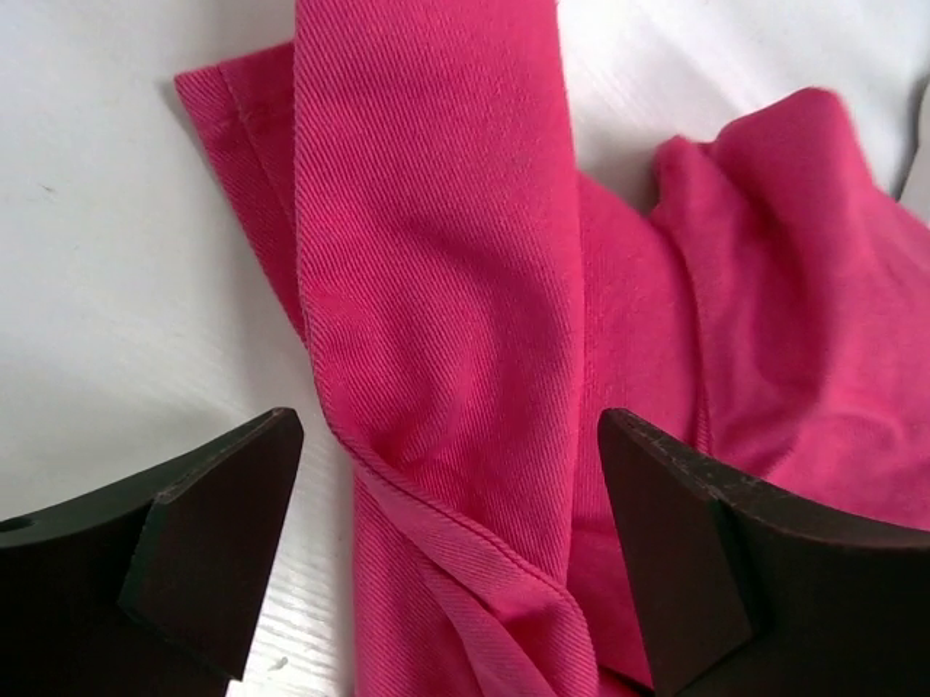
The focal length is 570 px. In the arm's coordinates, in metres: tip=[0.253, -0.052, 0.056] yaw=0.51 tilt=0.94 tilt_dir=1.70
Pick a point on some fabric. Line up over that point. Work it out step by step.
Fabric: pixel (475, 298)
Spot straight below the gripper: (417, 409)
Error right in the image ≈ 0.015 m
Error up in the image ≈ 0.033 m
Image right, in the arm's axes = (cos(yaw), sin(yaw)) = (cos(0.51), sin(0.51)) = (0.873, 0.488)
Image up, in the arm's axes = (-sin(yaw), cos(yaw)) = (-0.488, 0.873)
Move = error right * image right + error up * image up = 0.015 * (0.873, 0.488) + 0.033 * (-0.488, 0.873) = (-0.003, 0.036) m
New position = tip + move = (0.253, -0.052) + (-0.003, 0.036) = (0.250, -0.016) m
Length of the move = sqrt((-0.003)^2 + 0.036^2) = 0.036 m
Lined up before the move (within 0.02 m)? 0.036 >= 0.02, so no
